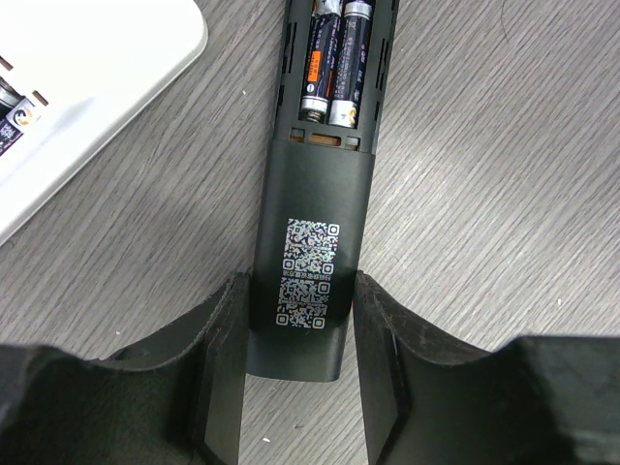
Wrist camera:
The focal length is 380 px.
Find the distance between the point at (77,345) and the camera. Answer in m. Roughly 0.150 m from the viewpoint.
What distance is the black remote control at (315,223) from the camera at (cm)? 13.7 cm or so.
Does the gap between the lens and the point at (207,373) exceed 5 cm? yes
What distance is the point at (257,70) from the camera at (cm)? Estimated at 14.1 cm.
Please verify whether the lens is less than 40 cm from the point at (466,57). yes
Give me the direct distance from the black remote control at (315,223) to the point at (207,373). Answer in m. My estimate is 0.070 m.
